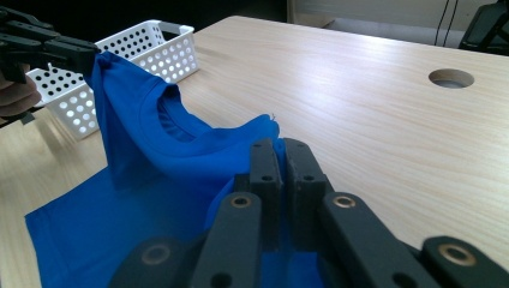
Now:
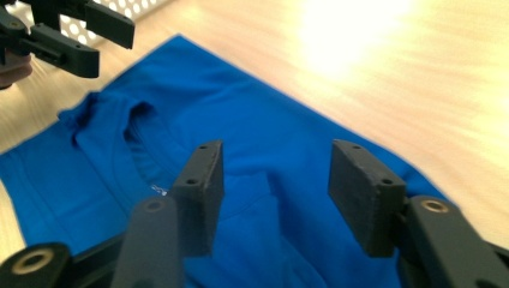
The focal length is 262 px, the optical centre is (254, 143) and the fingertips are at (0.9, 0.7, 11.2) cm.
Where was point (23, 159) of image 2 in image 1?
[50, 216]
